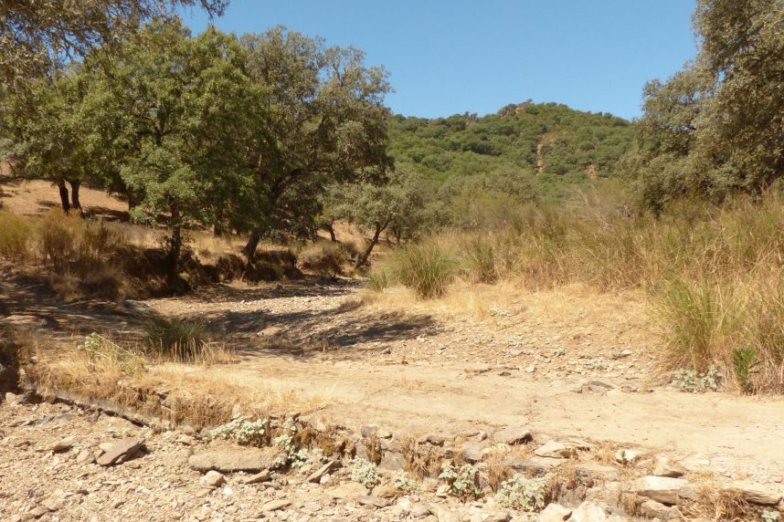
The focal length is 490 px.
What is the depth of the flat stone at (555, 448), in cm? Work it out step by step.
Endpoints: (535, 449), (576, 451)
Real size ≈ 25.1 cm
Size in pixels = √((576 − 535)² + (451 − 449)²) = 41 px
Depth = focal length × real size ÷ size in pixels = 490 × 25.1 ÷ 41 = 300.0 cm
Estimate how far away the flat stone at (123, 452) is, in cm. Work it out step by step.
Endpoints: (96, 458), (145, 444)
Real size ≈ 41.2 cm
Size in pixels = √((145 − 96)² + (458 − 444)²) = 51 px
Depth = focal length × real size ÷ size in pixels = 490 × 41.2 ÷ 51 = 395.8 cm
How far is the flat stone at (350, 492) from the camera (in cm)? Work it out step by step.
Endpoints: (328, 491), (368, 491)
Real size ≈ 27.0 cm
Size in pixels = 368 − 328 = 40 px
Depth = focal length × real size ÷ size in pixels = 490 × 27.0 ÷ 40 = 330.8 cm
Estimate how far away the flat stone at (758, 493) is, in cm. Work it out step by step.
Endpoints: (727, 487), (780, 501)
Real size ≈ 27.2 cm
Size in pixels = √((780 − 727)² + (501 − 487)²) = 55 px
Depth = focal length × real size ÷ size in pixels = 490 × 27.2 ÷ 55 = 242.3 cm
